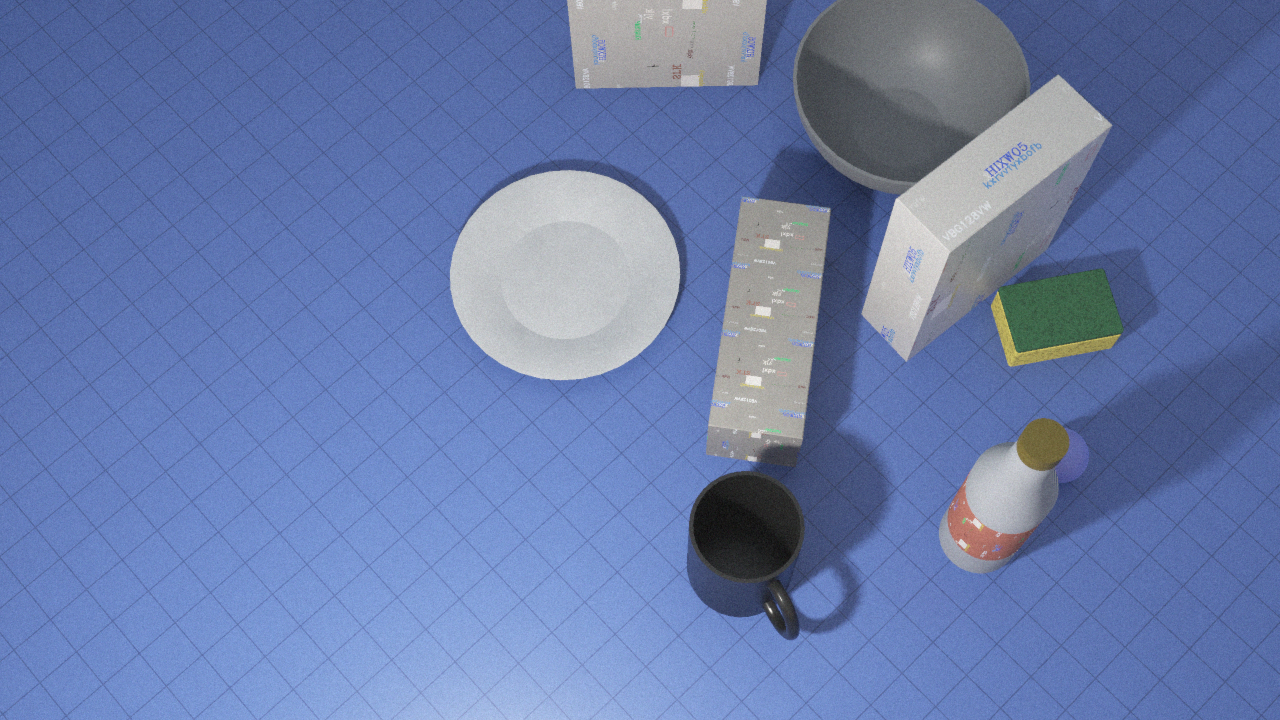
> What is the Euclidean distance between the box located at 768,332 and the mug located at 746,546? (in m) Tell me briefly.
Straight line: 0.17 metres.
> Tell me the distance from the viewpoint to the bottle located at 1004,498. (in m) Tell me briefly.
1.06 metres.
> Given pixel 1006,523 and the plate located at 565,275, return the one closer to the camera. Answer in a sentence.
The nearer one is pixel 1006,523.
